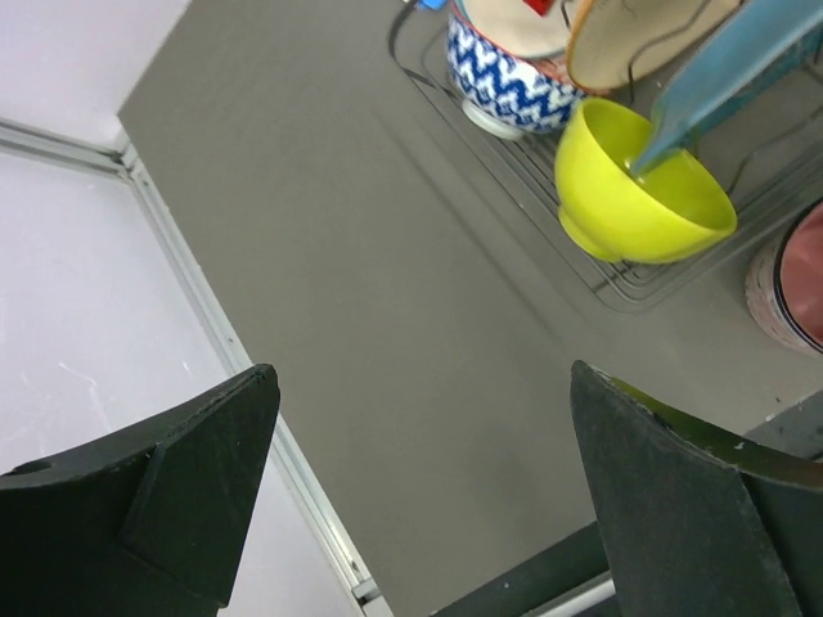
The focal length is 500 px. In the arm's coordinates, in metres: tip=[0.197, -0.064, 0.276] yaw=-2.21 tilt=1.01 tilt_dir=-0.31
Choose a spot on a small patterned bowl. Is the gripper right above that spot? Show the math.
Small patterned bowl: pixel (516, 97)
Spot straight below the gripper: (584, 350)
Offset right in the picture ≈ -0.014 m
Offset up in the picture ≈ 0.150 m
Picture right, in the arm's axes = (cos(yaw), sin(yaw)) = (cos(-2.21), sin(-2.21)) = (-0.597, -0.803)
Picture up, in the arm's axes = (-sin(yaw), cos(yaw)) = (0.803, -0.597)
Move = offset right · picture right + offset up · picture up = -0.014 · (-0.597, -0.803) + 0.150 · (0.803, -0.597) = (0.129, -0.078) m
New position = tip + move = (0.197, -0.064) + (0.129, -0.078) = (0.326, -0.142) m
Distance to move = √(0.129² + (-0.078)²) = 0.151 m
Lined up (within 0.02 m)? 0.151 ≥ 0.02, so no
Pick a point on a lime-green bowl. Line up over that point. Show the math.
Lime-green bowl: pixel (661, 217)
Spot straight below the gripper: (584, 350)
Offset right in the picture ≈ 0.060 m
Offset up in the picture ≈ 0.068 m
Picture right, in the arm's axes = (cos(yaw), sin(yaw)) = (cos(-2.21), sin(-2.21)) = (-0.597, -0.803)
Picture up, in the arm's axes = (-sin(yaw), cos(yaw)) = (0.803, -0.597)
Move = offset right · picture right + offset up · picture up = 0.060 · (-0.597, -0.803) + 0.068 · (0.803, -0.597) = (0.019, -0.089) m
New position = tip + move = (0.197, -0.064) + (0.019, -0.089) = (0.216, -0.153) m
Distance to move = √(0.019² + (-0.089)²) = 0.091 m
Lined up already (within 0.02 m)? 0.091 ≥ 0.02, so no
